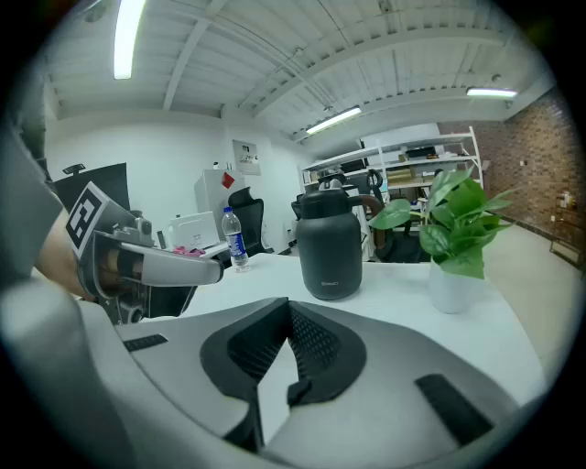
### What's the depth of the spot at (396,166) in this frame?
2250 millimetres

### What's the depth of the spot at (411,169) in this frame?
2089 millimetres

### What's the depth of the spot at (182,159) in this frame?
1514 millimetres

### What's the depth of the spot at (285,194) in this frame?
3116 millimetres

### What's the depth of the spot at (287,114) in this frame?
2562 millimetres

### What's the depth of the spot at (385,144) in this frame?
2316 millimetres

